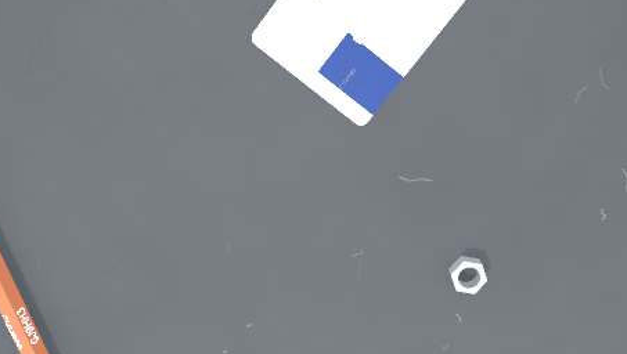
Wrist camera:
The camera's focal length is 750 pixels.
Operator: Let me know the depth of the pencil at <4, 292>.
Robot: Around 29.7 cm.
Operator: Along the viewing direction, how far away is the surface at <165, 303>?
Robot: Around 30.7 cm.
Operator: how far away is the nut at <472, 284> from the camera in this shot
Robot: Around 29.8 cm.
Operator: Checking: how far is the surface at <288, 51> from my camera right now?
Robot: Around 28.2 cm.
Operator: Depth to the surface at <314, 313>, please.
Robot: Around 30.6 cm.
Operator: Find the depth of the surface at <619, 226>.
Robot: Around 29.4 cm.
Operator: Looking at this photo, what's the depth of the surface at <497, 154>?
Robot: Around 28.9 cm.
